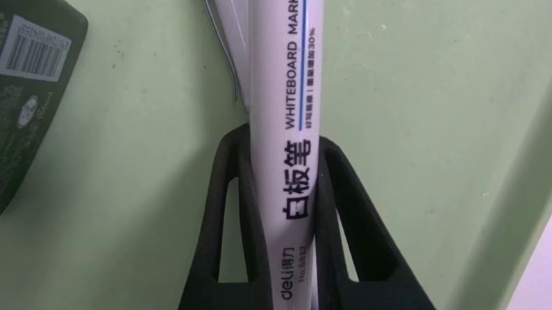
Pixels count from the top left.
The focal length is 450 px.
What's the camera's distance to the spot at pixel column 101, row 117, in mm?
119 mm
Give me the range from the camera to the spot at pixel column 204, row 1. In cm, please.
11.9 cm
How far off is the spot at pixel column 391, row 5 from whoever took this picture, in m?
0.126 m
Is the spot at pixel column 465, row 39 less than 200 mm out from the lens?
yes
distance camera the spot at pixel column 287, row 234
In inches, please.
4.3 in
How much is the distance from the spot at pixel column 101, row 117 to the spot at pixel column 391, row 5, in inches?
3.4 in
